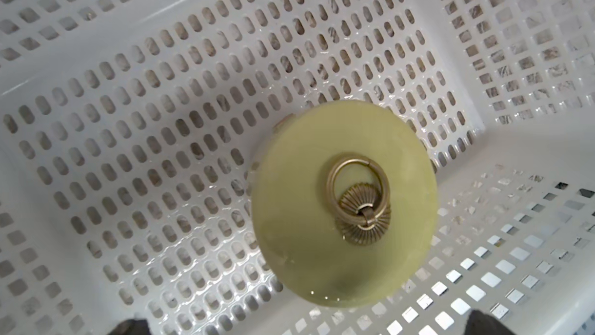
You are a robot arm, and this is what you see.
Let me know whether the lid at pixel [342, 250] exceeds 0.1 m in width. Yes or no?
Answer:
no
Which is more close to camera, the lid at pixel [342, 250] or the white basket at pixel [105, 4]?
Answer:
lid
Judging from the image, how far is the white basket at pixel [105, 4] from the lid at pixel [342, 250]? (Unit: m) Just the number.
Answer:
0.163
